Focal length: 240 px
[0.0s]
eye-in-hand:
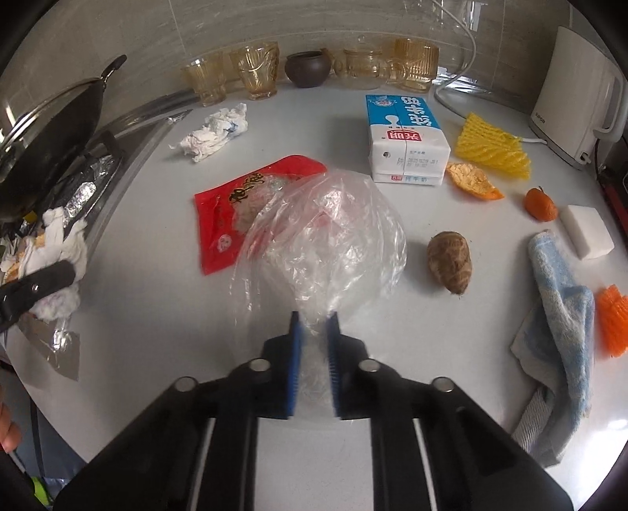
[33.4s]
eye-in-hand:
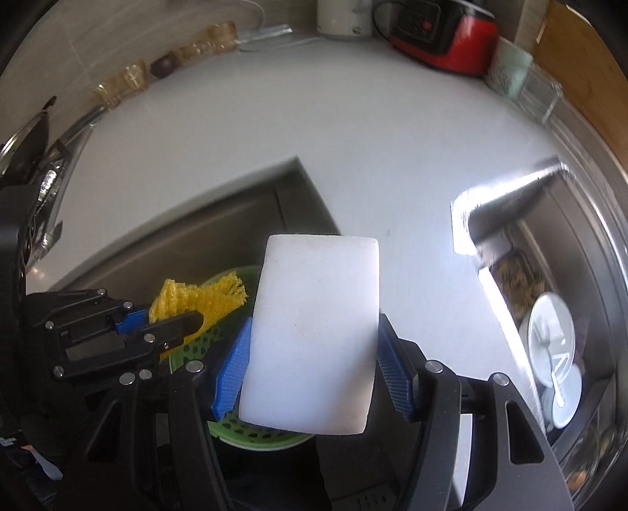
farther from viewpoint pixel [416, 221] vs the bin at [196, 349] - The bin at [196, 349]
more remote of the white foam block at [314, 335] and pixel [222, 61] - Pixel [222, 61]
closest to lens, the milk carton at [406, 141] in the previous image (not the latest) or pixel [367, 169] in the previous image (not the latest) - The milk carton at [406, 141] in the previous image (not the latest)
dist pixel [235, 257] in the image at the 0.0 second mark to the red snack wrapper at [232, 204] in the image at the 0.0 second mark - 5.0 cm
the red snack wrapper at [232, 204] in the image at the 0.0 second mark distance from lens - 18.7 cm
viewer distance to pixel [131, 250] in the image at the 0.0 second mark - 18.6 cm
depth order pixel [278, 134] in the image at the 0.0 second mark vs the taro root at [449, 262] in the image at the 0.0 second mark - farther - Pixel [278, 134] in the image at the 0.0 second mark
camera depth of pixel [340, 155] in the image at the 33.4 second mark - 22.5 cm
